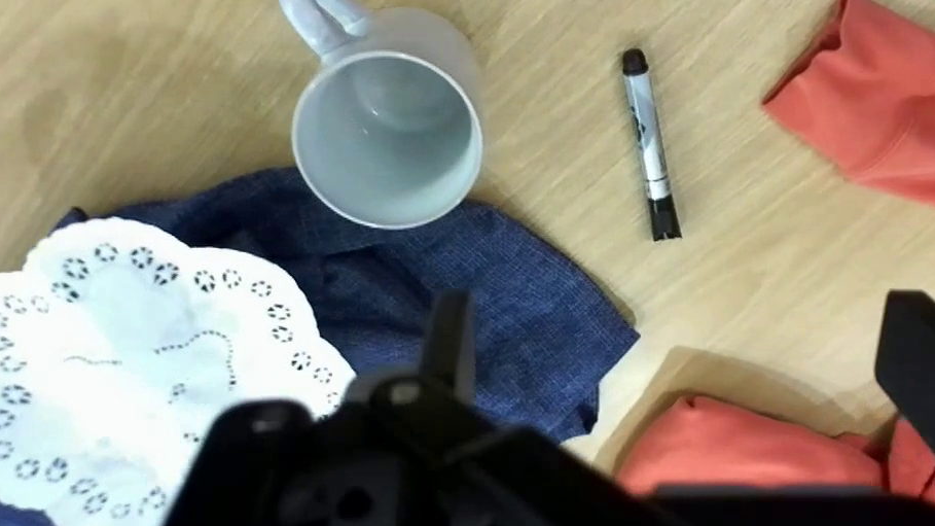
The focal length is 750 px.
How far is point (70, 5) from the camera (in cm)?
43.5
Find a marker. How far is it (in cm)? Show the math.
Location: (664, 226)
Edge pixels: (632, 48), (667, 238)
Span in the image = sqrt((667 - 632)^2 + (238 - 48)^2) = 193 px
True span: about 12.8 cm
Depth = focal length * true span / span in the image = 750 * 12.8 / 193 = 49.7 cm
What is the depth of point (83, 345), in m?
0.433
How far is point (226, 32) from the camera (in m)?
0.447
